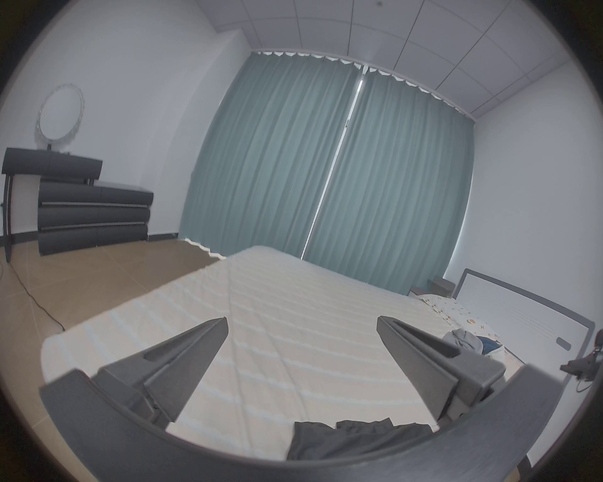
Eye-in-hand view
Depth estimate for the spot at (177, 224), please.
178.9 centimetres from the camera.
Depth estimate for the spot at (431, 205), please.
147.2 centimetres from the camera.
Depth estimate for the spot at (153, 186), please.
128.7 centimetres from the camera.
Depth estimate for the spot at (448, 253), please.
150.7 centimetres from the camera.
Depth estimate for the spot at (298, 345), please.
41.5 centimetres from the camera.
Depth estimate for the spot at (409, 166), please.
145.4 centimetres from the camera.
